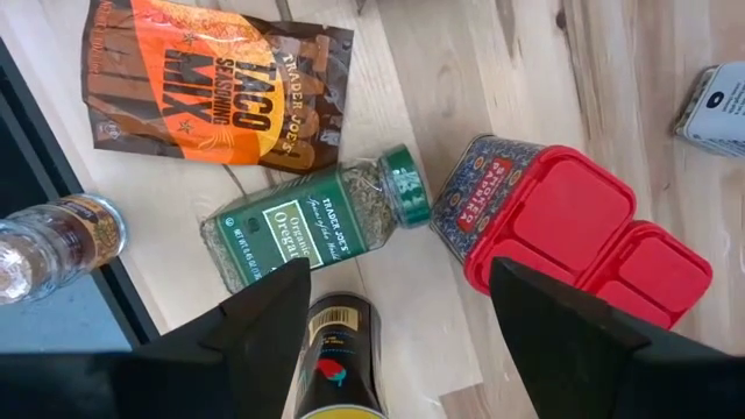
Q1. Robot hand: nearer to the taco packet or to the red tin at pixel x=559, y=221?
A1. It's the red tin.

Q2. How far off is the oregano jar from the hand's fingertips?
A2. 0.080 m away.

